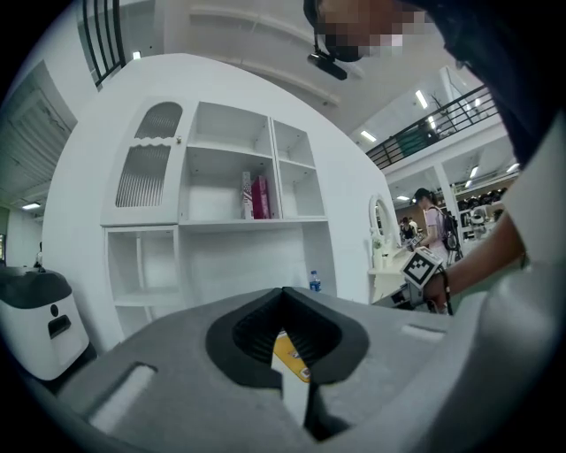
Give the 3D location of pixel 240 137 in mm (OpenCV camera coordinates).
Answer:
(-278, -581, 776)

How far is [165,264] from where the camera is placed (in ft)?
1.71

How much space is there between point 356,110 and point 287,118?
4153mm

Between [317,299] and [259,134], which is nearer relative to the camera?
[317,299]

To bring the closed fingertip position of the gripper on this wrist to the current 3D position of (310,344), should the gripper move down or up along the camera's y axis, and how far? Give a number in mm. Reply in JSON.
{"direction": "down", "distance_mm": 26}

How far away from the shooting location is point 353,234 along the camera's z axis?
1.15 meters

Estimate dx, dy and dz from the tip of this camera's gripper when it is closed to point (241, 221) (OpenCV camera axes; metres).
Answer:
(-0.160, -0.064, 0.374)

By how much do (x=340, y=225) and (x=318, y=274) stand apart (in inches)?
19.63

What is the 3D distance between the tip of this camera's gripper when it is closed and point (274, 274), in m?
0.73

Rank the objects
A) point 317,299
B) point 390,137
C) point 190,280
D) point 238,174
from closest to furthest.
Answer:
point 317,299 < point 190,280 < point 238,174 < point 390,137

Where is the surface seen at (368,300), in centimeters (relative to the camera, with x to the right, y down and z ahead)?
(89.1, 79.2, 114.0)

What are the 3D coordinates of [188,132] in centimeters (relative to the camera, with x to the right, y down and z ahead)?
(-38.3, -37.7, 41.2)

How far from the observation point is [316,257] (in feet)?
2.65

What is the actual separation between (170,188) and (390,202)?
259.1 cm

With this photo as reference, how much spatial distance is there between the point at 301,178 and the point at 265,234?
0.43 m

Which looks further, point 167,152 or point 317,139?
point 317,139

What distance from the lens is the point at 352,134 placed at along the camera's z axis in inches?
156.99

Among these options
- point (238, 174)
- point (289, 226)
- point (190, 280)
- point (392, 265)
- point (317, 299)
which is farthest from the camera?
point (392, 265)

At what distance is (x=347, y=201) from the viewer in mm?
1192

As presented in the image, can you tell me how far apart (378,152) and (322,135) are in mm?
3534

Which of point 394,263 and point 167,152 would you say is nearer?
point 167,152

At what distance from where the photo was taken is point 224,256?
68.5 cm

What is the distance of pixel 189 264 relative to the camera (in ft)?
1.61

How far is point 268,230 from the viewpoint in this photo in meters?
0.82

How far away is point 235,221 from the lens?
0.47 meters

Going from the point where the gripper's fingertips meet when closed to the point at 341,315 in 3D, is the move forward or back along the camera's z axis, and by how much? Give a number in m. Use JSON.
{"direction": "back", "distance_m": 0.048}

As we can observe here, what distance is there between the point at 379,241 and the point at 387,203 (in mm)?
985
